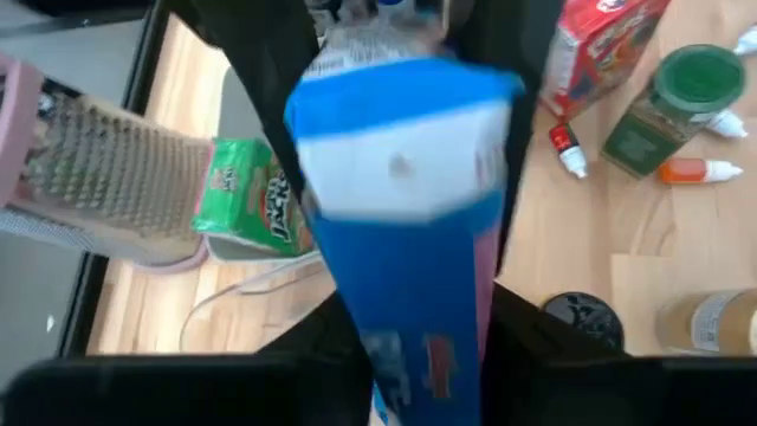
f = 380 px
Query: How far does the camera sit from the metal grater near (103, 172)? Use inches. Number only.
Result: 12.3
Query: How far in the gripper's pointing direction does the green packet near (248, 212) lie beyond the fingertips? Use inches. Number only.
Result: 6.5
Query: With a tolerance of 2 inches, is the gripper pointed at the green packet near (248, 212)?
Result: No.
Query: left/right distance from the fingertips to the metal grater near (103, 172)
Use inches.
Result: 9.5 to the left
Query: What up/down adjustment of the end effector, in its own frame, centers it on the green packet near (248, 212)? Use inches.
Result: 1.4 down
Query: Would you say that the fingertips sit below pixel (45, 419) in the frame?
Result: No.
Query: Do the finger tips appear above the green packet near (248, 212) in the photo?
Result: No.
